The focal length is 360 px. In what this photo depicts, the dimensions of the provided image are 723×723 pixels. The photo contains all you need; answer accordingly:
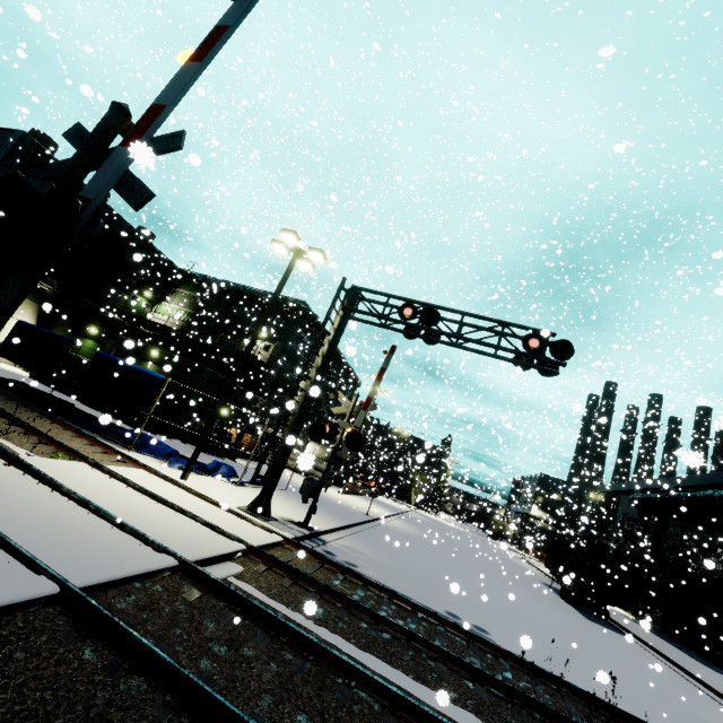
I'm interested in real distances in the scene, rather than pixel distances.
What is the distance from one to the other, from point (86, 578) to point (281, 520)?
8.43m

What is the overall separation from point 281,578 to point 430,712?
4026 millimetres

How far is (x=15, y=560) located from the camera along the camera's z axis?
4.46m

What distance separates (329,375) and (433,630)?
3817 centimetres

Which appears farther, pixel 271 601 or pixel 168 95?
pixel 271 601

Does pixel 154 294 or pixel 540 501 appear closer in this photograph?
pixel 154 294

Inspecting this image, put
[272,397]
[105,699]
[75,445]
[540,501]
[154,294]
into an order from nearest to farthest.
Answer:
[105,699]
[75,445]
[272,397]
[154,294]
[540,501]

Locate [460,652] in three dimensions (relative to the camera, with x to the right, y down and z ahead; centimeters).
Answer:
(215, 632, 786)

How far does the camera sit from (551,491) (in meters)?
70.0

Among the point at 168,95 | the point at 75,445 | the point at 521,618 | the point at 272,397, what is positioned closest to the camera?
the point at 168,95

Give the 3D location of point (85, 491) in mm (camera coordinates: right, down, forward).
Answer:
(-5883, 2779, 7699)

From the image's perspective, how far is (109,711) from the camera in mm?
3191

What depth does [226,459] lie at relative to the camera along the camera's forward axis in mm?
24625

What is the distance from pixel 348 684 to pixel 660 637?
2906 cm

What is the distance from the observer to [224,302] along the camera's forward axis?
36.5 meters

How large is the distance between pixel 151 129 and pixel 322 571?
386 inches

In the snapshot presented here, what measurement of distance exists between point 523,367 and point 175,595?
38.0 feet

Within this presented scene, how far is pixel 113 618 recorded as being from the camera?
3988mm

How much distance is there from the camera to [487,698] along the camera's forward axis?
625 cm

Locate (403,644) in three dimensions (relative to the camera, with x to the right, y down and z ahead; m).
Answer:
(0.81, 5.39, 6.89)

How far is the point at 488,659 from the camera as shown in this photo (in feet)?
26.6

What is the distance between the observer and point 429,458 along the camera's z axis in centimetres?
7025

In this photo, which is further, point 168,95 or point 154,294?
point 154,294
